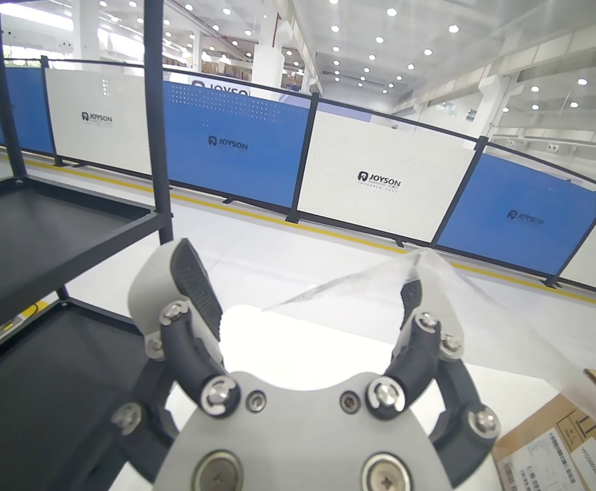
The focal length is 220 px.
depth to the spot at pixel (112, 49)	10.4 ft
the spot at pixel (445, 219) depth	7.4 ft
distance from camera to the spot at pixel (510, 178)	6.5 ft
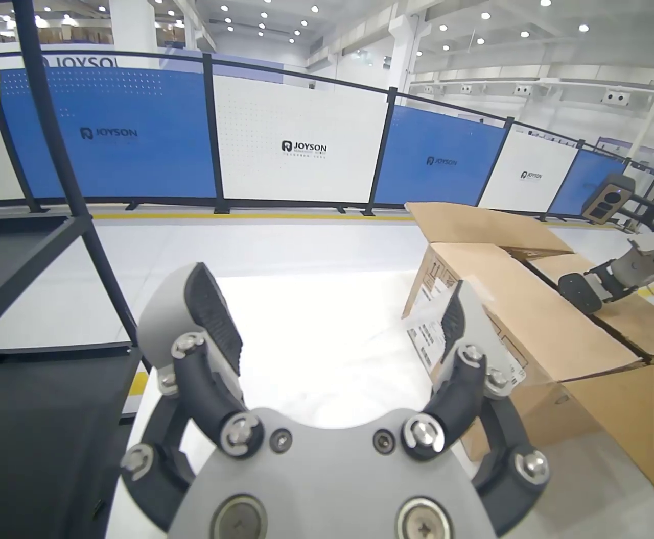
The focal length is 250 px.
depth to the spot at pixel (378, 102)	7.1 ft
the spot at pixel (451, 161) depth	8.8 ft
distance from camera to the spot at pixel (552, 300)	0.9 ft
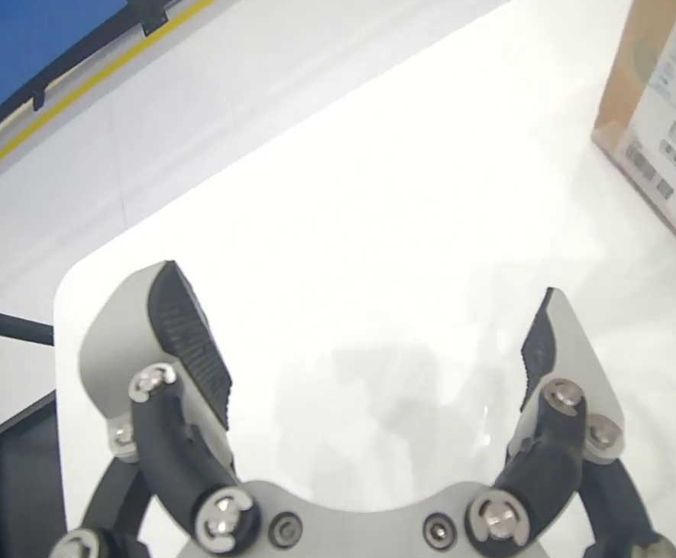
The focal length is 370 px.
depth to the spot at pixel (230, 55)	4.9 ft
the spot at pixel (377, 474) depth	0.6 ft
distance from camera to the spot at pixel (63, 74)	6.2 ft
